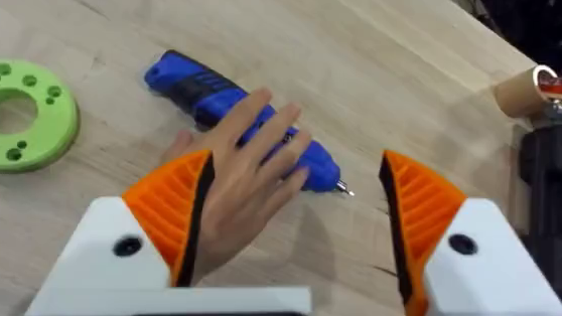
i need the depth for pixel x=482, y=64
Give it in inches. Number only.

17.6

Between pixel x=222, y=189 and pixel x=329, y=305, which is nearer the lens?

pixel x=222, y=189

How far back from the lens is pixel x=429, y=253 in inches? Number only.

4.6

